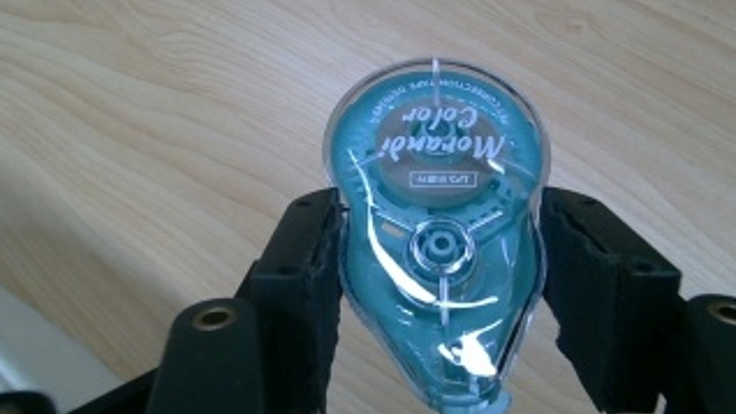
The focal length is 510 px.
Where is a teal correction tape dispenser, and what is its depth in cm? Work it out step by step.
Pixel: (433, 139)
Endpoints: (436, 58), (436, 408)
Size in pixels = 408 − 58 = 350 px
Actual size ≈ 6.1 cm
Distance = focal length × actual size ÷ size in pixels = 510 × 6.1 ÷ 350 = 8.9 cm
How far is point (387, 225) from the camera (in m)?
0.088
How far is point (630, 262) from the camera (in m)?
0.070
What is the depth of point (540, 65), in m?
0.279
